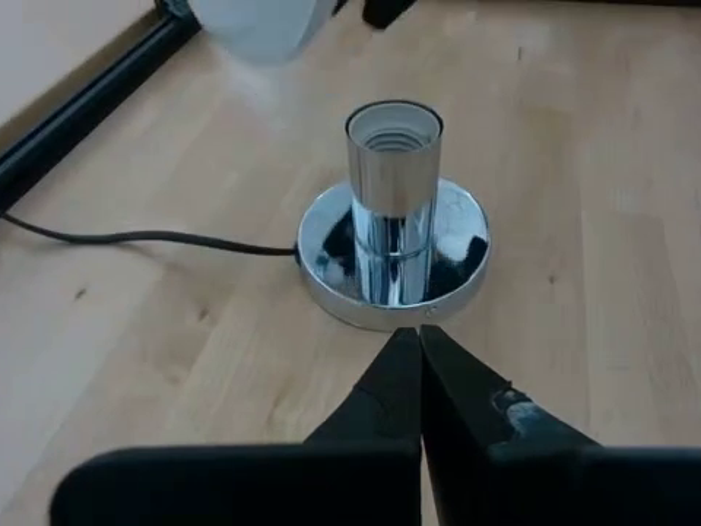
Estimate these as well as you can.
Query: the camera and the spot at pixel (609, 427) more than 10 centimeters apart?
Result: Yes.
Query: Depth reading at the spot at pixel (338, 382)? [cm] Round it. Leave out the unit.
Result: 21
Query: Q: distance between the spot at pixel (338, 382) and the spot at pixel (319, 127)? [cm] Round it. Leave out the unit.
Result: 20
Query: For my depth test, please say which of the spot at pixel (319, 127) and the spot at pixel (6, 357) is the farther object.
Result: spot at pixel (319, 127)
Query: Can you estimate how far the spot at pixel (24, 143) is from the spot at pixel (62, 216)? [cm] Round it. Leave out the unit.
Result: 8
